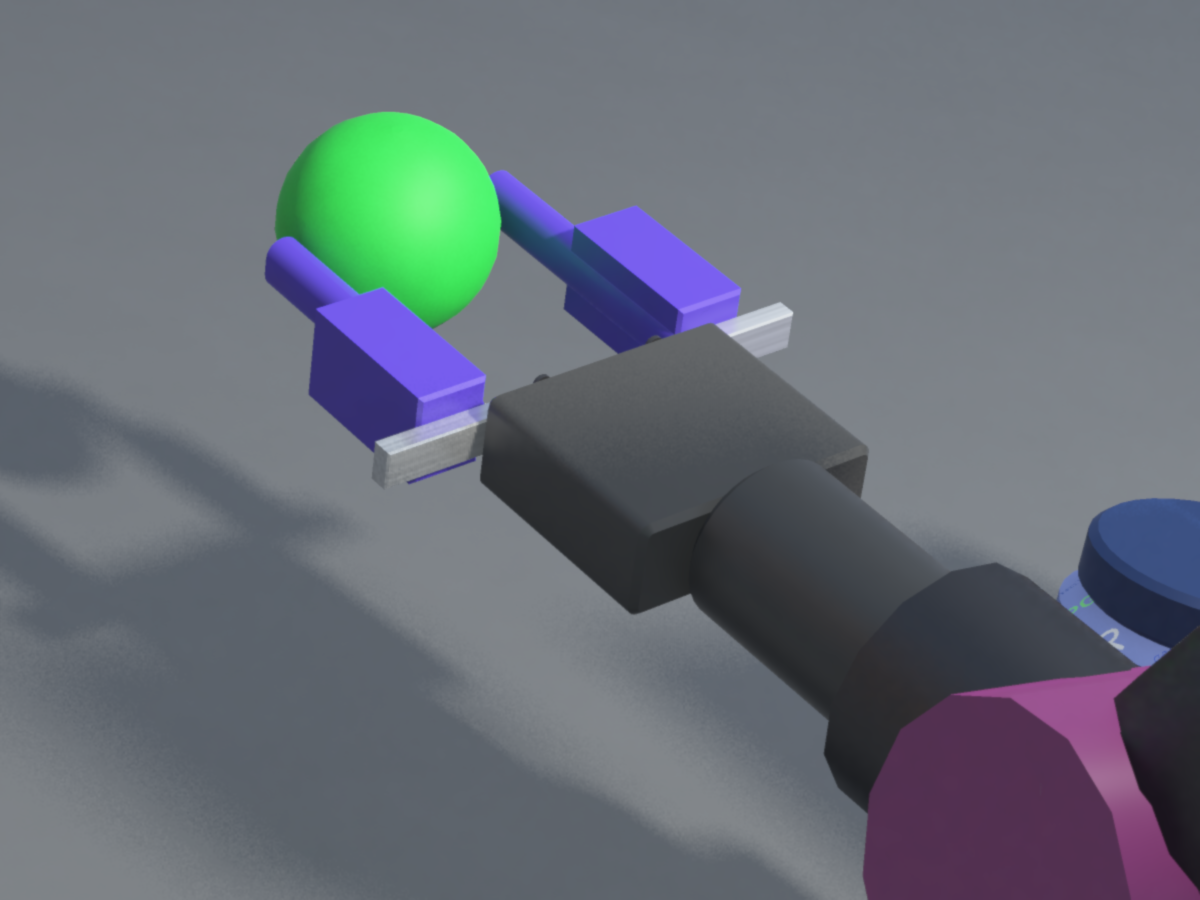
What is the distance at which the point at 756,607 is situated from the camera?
103.2cm

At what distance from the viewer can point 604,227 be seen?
1138mm

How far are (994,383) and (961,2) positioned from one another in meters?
0.448

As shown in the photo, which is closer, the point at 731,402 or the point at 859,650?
the point at 859,650

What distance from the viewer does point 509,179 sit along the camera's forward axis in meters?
1.162

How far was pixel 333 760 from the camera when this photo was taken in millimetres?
1150

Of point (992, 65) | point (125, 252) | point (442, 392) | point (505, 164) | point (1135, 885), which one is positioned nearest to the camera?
point (1135, 885)

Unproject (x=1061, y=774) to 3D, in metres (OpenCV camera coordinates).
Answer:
(0.094, 0.066, 0.934)

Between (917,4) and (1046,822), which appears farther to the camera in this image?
(917,4)

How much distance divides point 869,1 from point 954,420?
0.463m

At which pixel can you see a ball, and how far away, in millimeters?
[395,211], 1123 millimeters

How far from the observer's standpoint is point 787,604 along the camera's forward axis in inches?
40.35

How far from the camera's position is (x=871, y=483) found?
139.7cm

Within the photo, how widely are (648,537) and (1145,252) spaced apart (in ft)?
2.148

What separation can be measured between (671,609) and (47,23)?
0.469 m

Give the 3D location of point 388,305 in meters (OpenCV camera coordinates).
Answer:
(-0.051, -0.035, 1.099)

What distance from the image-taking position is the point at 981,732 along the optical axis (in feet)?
3.125

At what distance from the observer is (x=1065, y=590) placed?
3.728 feet
